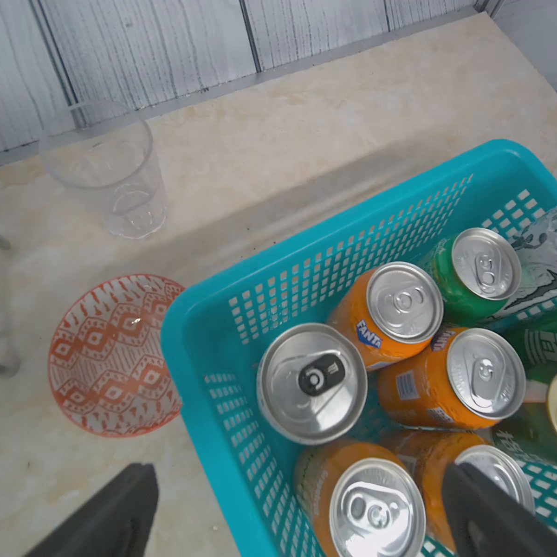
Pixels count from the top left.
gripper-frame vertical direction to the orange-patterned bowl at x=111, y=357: down
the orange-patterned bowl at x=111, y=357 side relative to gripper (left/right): left
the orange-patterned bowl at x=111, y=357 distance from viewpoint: 267mm
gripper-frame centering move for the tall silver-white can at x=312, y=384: right 11mm, then down 20mm
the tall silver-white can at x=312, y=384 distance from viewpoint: 156mm
